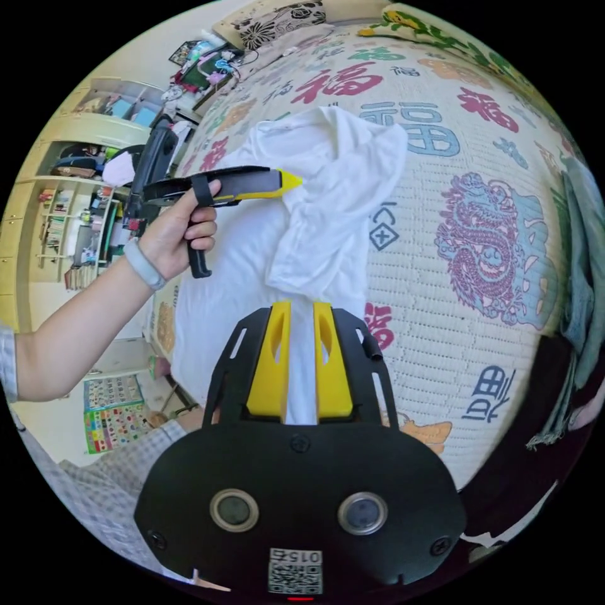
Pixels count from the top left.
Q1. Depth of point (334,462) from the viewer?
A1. Roughly 0.040 meters.

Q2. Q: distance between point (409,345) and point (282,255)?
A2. Roughly 0.183 meters.

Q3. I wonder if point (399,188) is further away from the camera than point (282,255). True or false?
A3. False.

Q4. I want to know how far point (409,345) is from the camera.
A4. Roughly 0.160 meters.

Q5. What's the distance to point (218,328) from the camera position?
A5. Roughly 0.315 meters.

